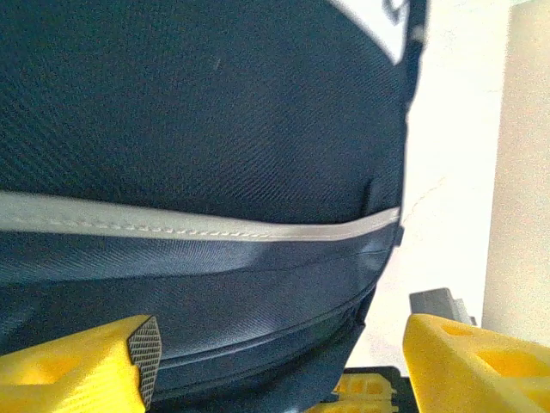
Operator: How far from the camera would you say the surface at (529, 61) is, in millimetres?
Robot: 628 mm
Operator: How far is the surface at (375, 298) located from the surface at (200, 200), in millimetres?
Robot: 328 mm
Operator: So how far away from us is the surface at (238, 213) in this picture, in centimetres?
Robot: 13.0 cm
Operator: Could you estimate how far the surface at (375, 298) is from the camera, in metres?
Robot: 0.394 m
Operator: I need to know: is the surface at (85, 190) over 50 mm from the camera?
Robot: Yes
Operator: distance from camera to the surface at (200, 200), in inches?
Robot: 4.7 in
